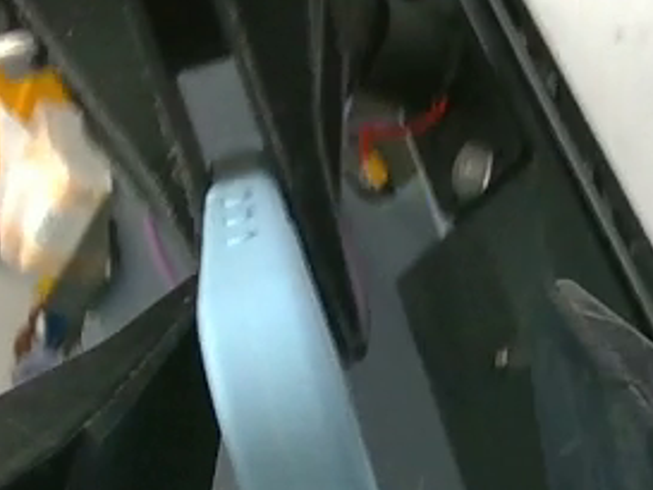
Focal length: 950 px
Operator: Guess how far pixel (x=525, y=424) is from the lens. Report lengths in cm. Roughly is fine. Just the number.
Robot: 47
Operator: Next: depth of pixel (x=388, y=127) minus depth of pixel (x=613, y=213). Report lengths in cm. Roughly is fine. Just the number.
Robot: 13
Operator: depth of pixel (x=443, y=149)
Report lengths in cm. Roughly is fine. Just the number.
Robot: 55
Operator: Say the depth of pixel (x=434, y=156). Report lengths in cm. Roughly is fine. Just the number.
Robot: 56
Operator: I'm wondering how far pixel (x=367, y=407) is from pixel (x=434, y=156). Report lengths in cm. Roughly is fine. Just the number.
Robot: 16
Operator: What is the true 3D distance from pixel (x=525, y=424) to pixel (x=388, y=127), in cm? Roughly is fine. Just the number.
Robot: 21
